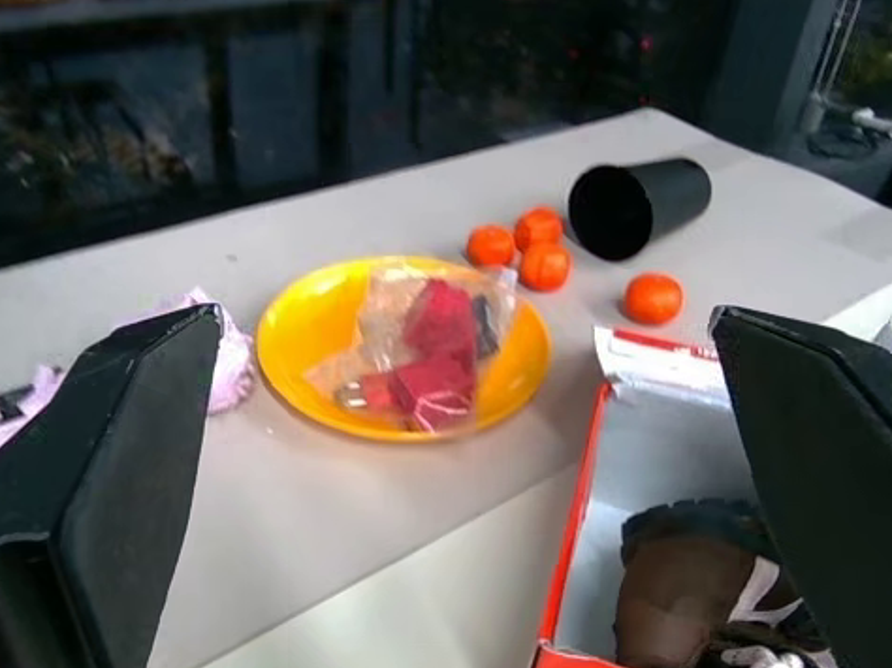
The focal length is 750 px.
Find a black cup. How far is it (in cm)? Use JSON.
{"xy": [623, 207], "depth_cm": 65.0}
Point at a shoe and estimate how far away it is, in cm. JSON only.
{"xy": [706, 586], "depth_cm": 28.8}
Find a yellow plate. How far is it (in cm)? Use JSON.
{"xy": [305, 326], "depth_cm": 51.5}
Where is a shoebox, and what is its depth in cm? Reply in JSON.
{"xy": [665, 445], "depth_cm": 36.0}
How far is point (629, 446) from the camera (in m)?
0.369
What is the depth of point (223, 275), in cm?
58.2
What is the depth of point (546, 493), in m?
0.410
